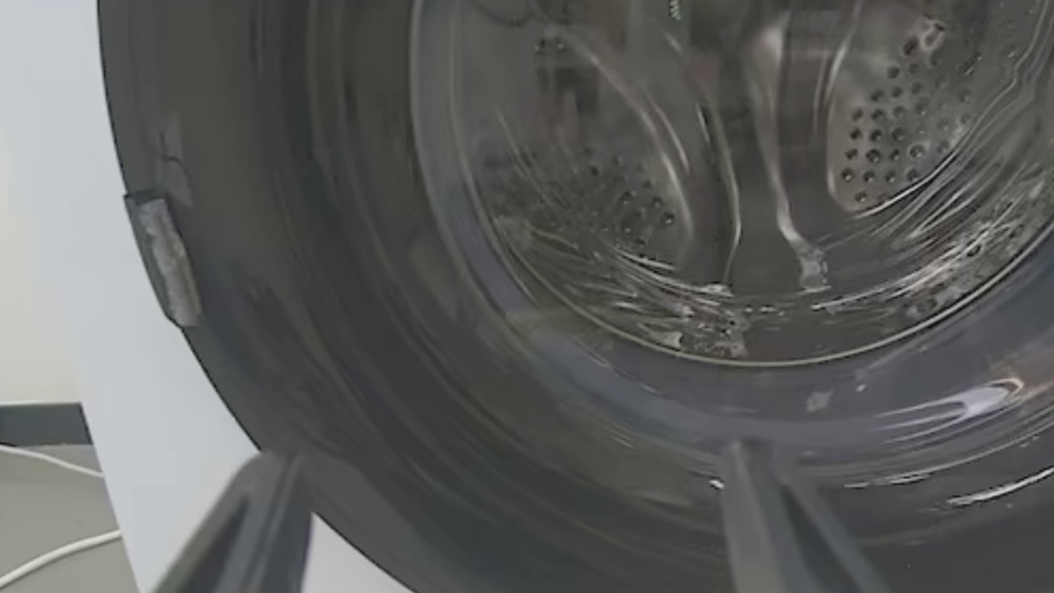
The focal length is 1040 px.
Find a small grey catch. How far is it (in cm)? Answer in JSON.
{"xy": [164, 261], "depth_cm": 36.0}
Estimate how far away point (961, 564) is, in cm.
41.3
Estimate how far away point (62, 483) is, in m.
1.09
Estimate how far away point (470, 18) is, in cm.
37.1
